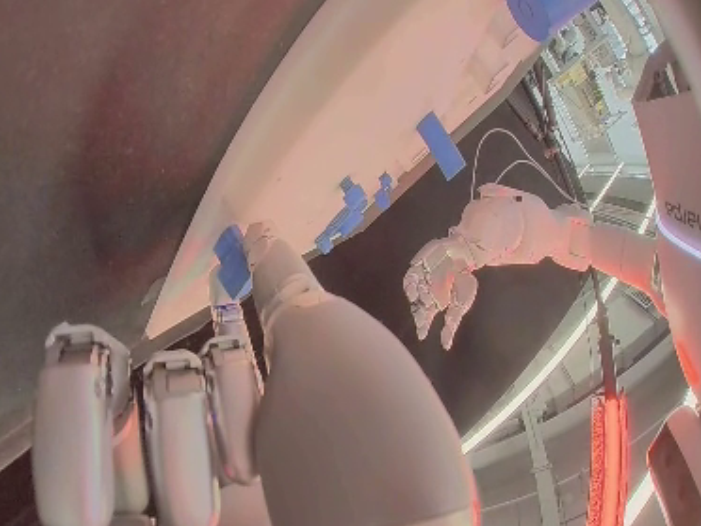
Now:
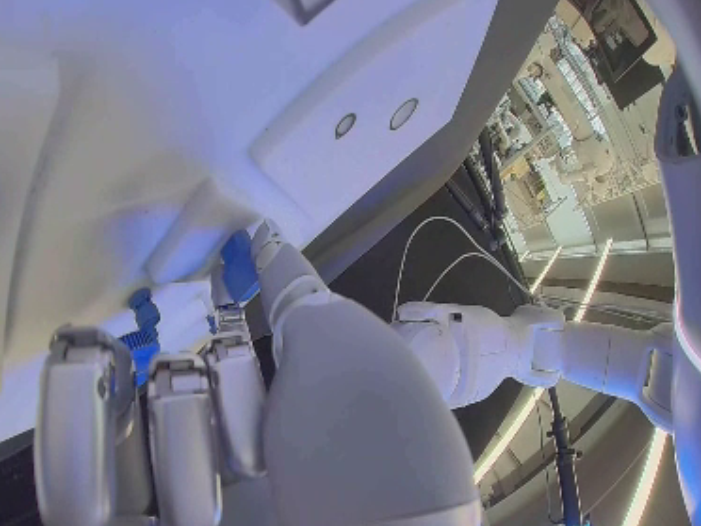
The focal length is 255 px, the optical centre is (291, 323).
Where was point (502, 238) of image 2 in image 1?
[555, 148]
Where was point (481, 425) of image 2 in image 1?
[538, 326]
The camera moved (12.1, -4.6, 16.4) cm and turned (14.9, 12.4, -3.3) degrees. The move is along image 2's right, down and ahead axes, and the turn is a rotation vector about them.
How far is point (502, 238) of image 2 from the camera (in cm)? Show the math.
Same point in image 1: (555, 148)
Lens distortion: too large to triangulate
Depth ≈ 53.2 cm
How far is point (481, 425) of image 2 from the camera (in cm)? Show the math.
Same point in image 1: (538, 326)
Lens distortion: too large to triangulate
Depth ≈ 108.4 cm
